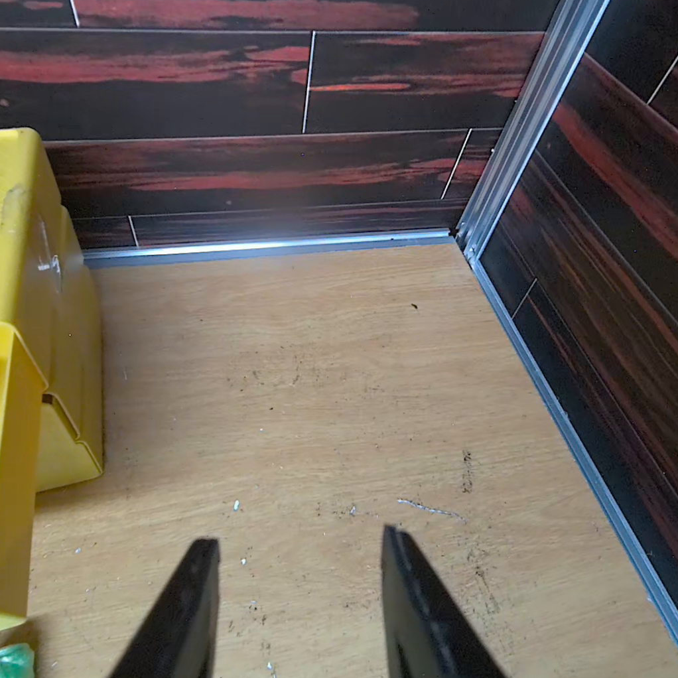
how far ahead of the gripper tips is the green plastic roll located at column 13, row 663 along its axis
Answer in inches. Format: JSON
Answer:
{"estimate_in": 4.4}
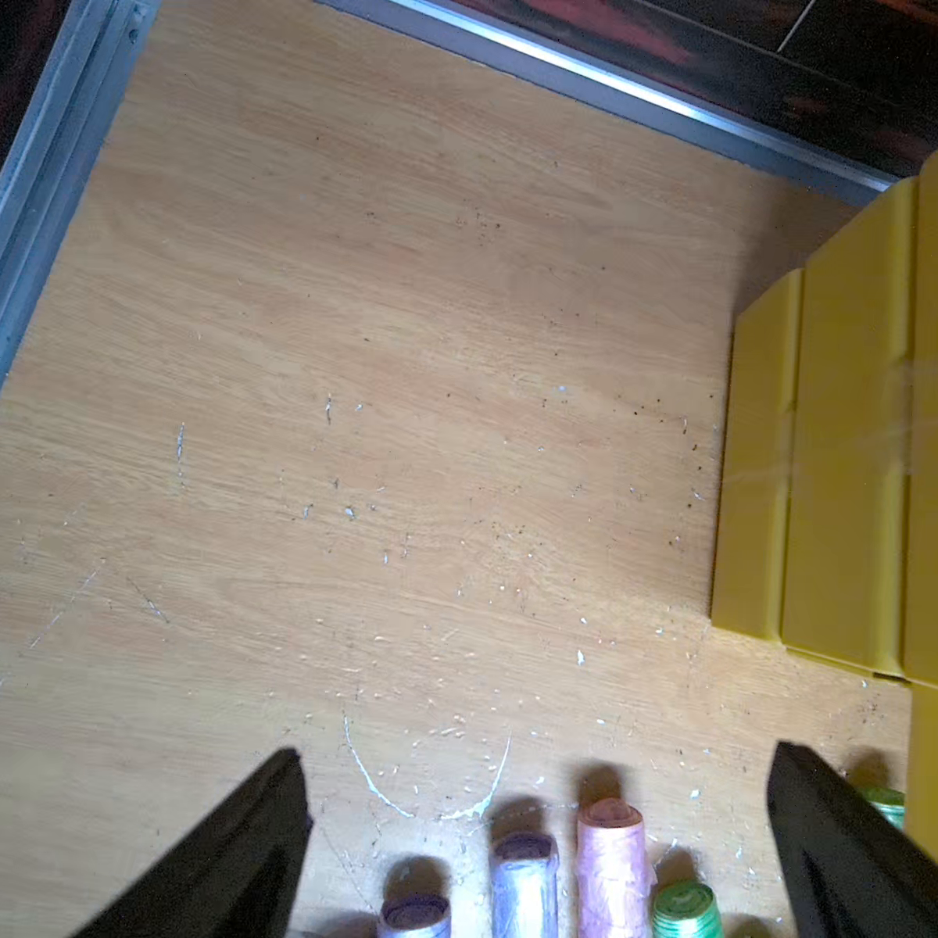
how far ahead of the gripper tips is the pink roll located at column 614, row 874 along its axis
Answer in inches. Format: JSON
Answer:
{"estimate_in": 4.0}
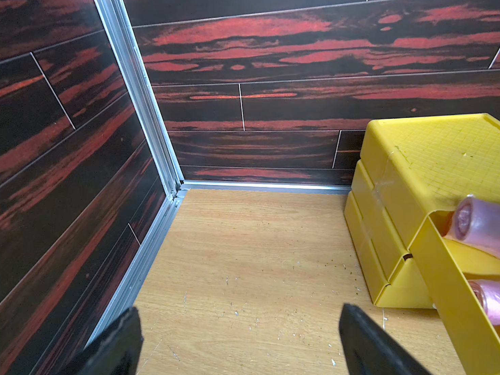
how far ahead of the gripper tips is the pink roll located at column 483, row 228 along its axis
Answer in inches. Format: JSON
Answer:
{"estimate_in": 5.0}
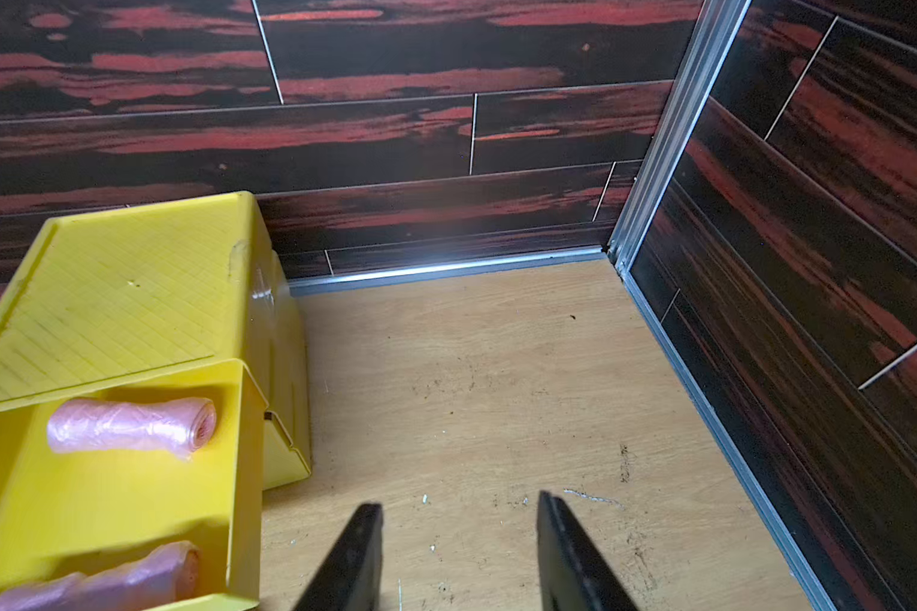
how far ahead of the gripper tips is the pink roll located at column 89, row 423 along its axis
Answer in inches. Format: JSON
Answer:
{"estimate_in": 6.1}
